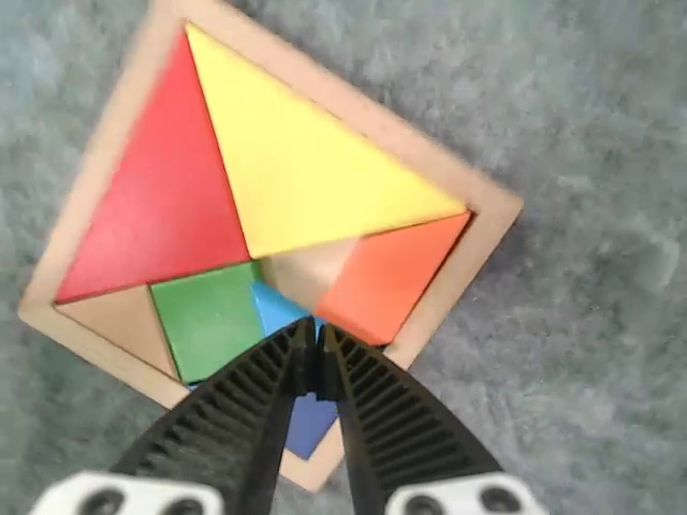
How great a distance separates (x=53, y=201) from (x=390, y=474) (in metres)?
0.145

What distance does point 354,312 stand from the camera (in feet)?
0.510

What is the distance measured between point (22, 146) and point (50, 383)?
0.279 feet

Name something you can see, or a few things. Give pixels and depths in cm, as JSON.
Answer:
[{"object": "red triangle", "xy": [162, 205], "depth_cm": 14.9}, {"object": "orange triangle", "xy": [383, 281], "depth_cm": 15.3}]

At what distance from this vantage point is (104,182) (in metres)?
0.149

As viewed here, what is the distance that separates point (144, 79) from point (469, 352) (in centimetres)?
13.3

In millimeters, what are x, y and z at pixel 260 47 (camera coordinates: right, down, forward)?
(-27, -60, 138)

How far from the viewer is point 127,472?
77mm

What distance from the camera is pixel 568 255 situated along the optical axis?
15.4cm

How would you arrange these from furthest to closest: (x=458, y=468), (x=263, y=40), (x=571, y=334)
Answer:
1. (x=571, y=334)
2. (x=263, y=40)
3. (x=458, y=468)

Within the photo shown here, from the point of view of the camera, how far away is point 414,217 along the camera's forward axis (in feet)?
0.481

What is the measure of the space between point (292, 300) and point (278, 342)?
0.136 feet

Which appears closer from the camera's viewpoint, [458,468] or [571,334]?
[458,468]

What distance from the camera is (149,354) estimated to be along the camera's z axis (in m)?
0.162

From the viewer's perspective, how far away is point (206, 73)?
0.140 meters

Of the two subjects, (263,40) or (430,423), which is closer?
(430,423)

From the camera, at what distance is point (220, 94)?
0.141 meters

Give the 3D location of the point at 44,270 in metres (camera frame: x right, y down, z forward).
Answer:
(-0.100, 0.004, 0.158)
